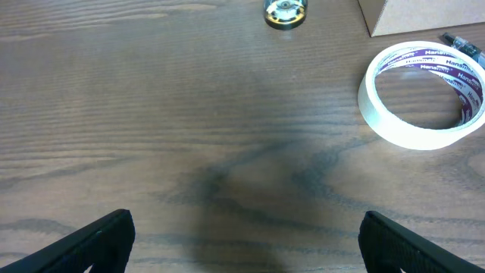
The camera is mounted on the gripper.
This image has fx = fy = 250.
Query: If someone said the camera shows the white tape roll at x=430, y=56 on the gripper's right, would you agree or disagree?
Result: Agree.
Query: With x growing to the right, is centre_x minus the white tape roll at x=430, y=56's x less than zero?
Result: Yes.
